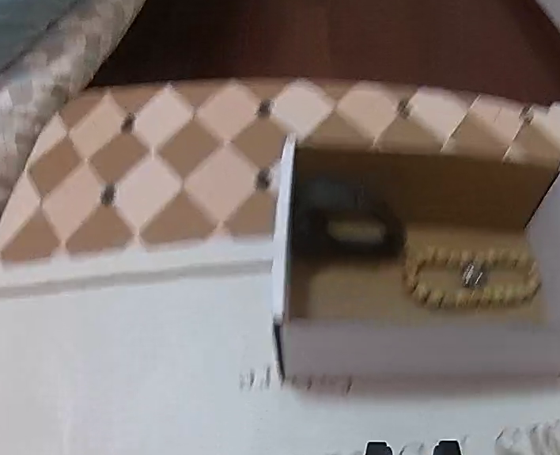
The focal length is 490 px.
If you measured straight from the spot at pixel (34, 152) to the open box at (437, 346) with a ruler, what would you get? 14.8 in
Estimate the real-world distance between the spot at pixel (499, 297) and the spot at pixel (361, 365). 4.3 in
Compared with the spot at pixel (34, 152), is the spot at pixel (506, 365) farther from the camera? no
How much farther from the camera is the spot at pixel (499, 297) than the open box at (437, 346)? 2.4 in
distance camera the spot at pixel (97, 380) 10.7 in
The spot at pixel (216, 32) further away than the spot at pixel (361, 365)? yes
How far are the spot at pixel (302, 310) and the spot at pixel (216, 32) from each other? 49.4 in
